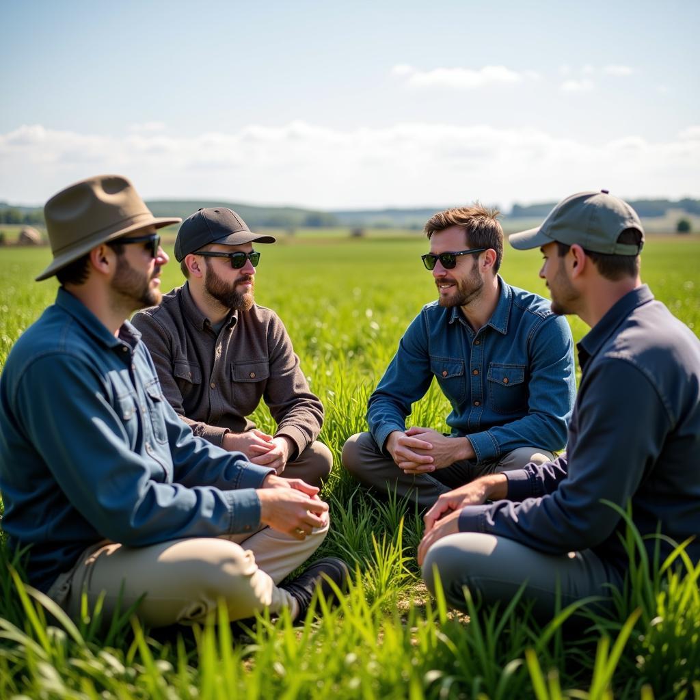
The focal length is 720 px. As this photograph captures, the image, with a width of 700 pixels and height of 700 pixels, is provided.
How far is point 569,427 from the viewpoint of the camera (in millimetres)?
2926

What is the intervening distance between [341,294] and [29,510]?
16.1 m

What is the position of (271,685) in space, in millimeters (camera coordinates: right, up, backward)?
(-242, -1039, -2223)

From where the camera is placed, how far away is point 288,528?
3004 mm

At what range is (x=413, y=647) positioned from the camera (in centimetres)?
266

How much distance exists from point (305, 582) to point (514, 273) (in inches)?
1001

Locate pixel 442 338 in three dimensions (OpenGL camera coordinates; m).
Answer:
(0.58, 0.07, -4.48)

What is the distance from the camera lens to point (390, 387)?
4.56 meters

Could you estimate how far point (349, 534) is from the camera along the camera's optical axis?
381 cm

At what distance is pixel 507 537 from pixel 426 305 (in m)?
2.06

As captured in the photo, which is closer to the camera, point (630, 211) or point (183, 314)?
point (630, 211)

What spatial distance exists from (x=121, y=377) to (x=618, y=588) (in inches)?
81.5

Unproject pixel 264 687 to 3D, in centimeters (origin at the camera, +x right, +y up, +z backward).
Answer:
(-26, -103, -219)

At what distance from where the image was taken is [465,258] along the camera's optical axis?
4336 millimetres

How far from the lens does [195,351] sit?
4.30m

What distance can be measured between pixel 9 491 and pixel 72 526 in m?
0.28

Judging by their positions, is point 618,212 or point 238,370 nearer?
point 618,212

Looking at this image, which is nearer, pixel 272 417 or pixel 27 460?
pixel 27 460

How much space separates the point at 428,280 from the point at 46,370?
71.9 feet

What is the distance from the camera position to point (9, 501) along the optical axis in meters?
2.78

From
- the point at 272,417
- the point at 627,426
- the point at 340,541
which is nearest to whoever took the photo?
the point at 627,426

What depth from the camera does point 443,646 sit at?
2418 mm

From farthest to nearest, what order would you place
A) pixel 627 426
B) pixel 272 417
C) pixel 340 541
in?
pixel 272 417, pixel 340 541, pixel 627 426
